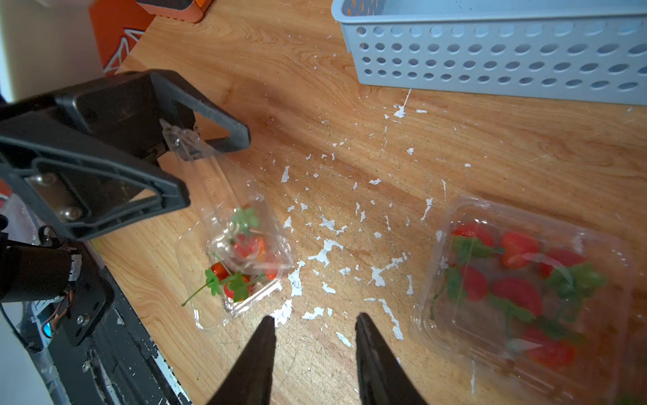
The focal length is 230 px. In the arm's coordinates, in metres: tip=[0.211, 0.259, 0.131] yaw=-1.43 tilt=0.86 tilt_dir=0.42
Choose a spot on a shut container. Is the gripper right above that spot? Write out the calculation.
Shut container: at (518, 297)
Going straight down, the gripper lands at: (360, 308)
Offset right in the picture ≈ 0.119 m
Offset up in the picture ≈ 0.009 m
Picture right, in the arm's axes = (cos(yaw), sin(yaw)) = (cos(-1.43), sin(-1.43)) = (0.140, -0.990)
Picture up, in the arm's axes = (-sin(yaw), cos(yaw)) = (0.990, 0.140)
Move = offset right · picture right + offset up · picture up = 0.119 · (0.140, -0.990) + 0.009 · (0.990, 0.140) = (0.026, -0.117) m
Goal = tip + move = (0.211, 0.259) + (0.026, -0.117) = (0.237, 0.142) m
Length of the move = √(0.026² + (-0.117)²) = 0.120 m
Lined up (within 0.02 m)? 0.120 ≥ 0.02, so no
